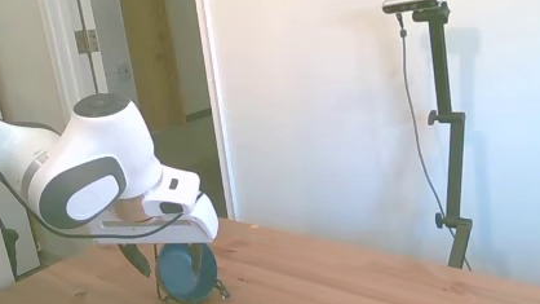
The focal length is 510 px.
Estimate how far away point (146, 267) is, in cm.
84.7
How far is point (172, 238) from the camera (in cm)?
76.8
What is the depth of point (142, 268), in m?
0.839
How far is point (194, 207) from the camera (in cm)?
72.1
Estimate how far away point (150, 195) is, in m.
0.696
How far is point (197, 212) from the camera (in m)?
0.717
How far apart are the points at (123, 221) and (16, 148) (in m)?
0.191
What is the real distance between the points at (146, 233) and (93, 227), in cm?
8.2
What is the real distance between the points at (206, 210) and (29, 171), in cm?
24.4
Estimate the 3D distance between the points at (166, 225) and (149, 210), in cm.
5.9
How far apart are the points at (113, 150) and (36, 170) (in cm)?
9.1
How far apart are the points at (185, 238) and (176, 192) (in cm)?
9.3
